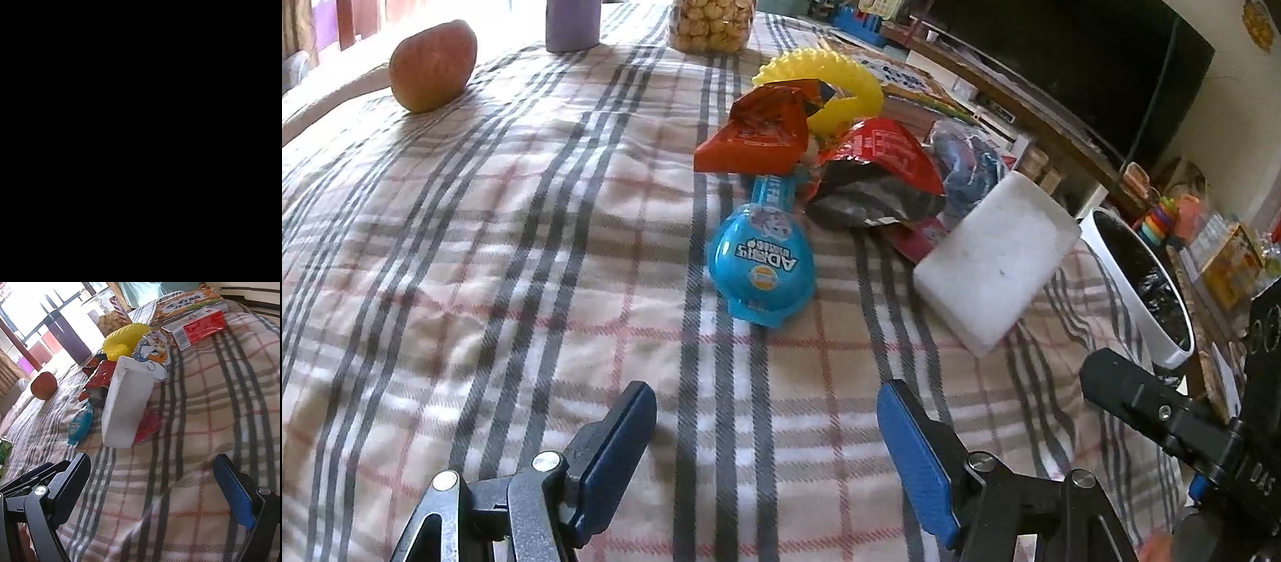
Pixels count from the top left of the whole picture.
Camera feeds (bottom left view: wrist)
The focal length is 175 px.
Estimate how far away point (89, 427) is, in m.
0.243
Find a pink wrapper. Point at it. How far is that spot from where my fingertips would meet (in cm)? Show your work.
Where the fingertips would meet: pixel (152, 455), depth: about 12.9 cm
Pink wrapper: pixel (148, 424), depth: about 17.1 cm
Forward = object depth - fingertip depth = 17.1 - 12.9 = 4.2 cm
Right of the fingertips: about -0.3 cm
Down from the fingertips: about -2.0 cm
Total distance = sqrt(forward^2 + right^2 + down^2) = sqrt(4.2^2 + (-0.3)^2 + (-2.0)^2) = 4.7 cm
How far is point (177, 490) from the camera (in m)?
0.118
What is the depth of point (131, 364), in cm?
14.4
